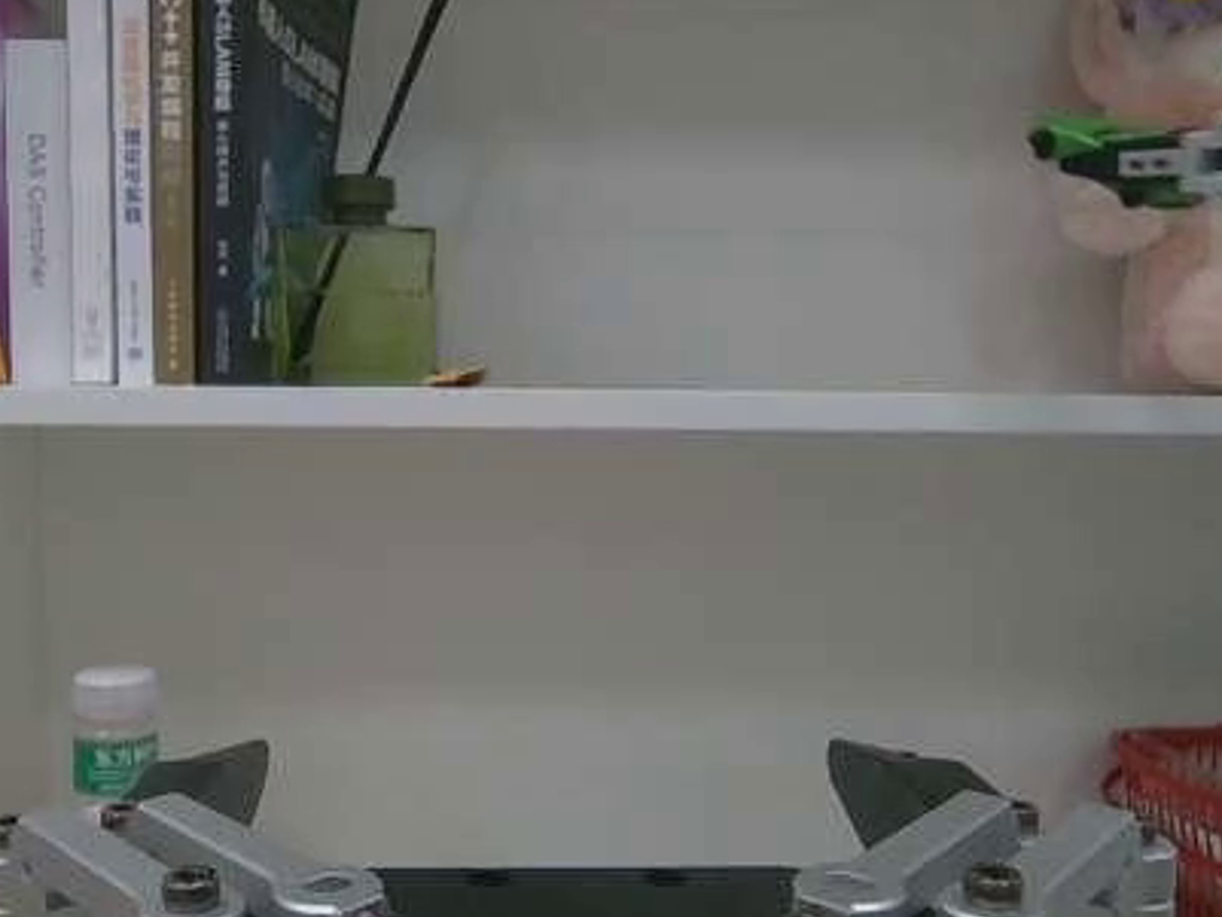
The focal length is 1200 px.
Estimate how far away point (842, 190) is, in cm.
79.6
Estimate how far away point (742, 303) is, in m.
0.797
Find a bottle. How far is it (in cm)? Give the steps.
Pixel: (114, 699)
Endpoints: (74, 734), (156, 734)
Apparent size = 156 − 74 = 82 px
Real size ≈ 3.9 cm
Distance = focal length × real size ÷ apparent size = 1200 × 3.9 ÷ 82 = 57.1 cm
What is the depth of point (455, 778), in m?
0.811
